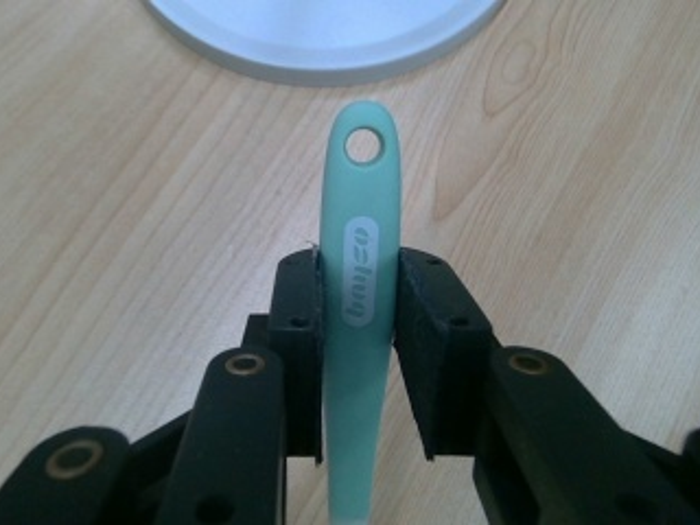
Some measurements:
- Find the spatula handle and give the pixel.
- (x=357, y=252)
- Is point (x=611, y=235) less than 400 mm away from where the picture was taken? Answer yes or no.
- yes
- what depth is point (x=351, y=259) at
- ~95 mm
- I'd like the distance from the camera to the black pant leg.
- I can't answer that: there isn't a black pant leg in the photo.
